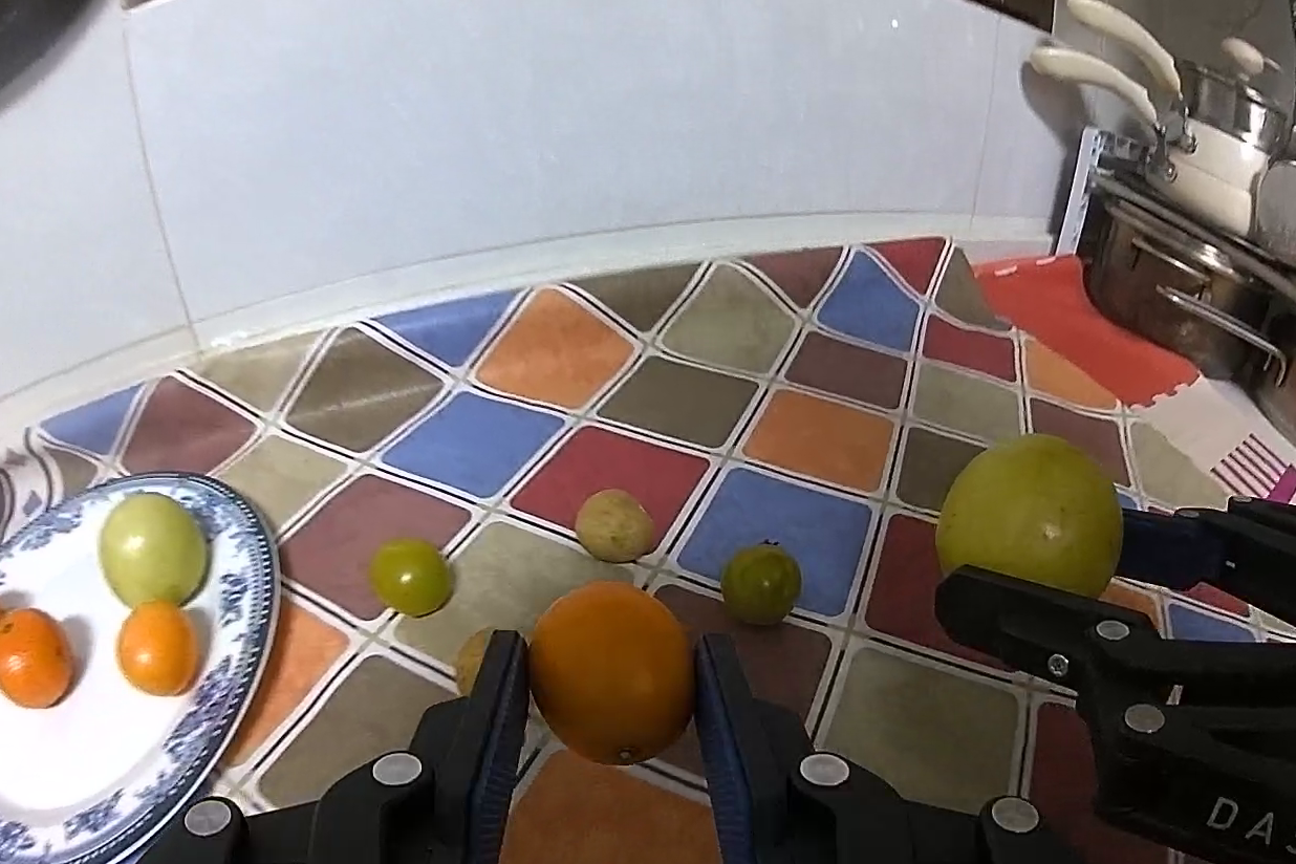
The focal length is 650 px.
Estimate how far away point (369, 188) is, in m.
0.295
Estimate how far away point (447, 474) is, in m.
0.286
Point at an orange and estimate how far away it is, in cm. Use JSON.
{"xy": [612, 673], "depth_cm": 10.2}
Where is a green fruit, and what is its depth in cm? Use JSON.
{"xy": [151, 549], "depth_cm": 20.3}
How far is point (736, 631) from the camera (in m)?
0.219
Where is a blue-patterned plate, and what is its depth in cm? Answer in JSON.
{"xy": [229, 697], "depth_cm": 17.8}
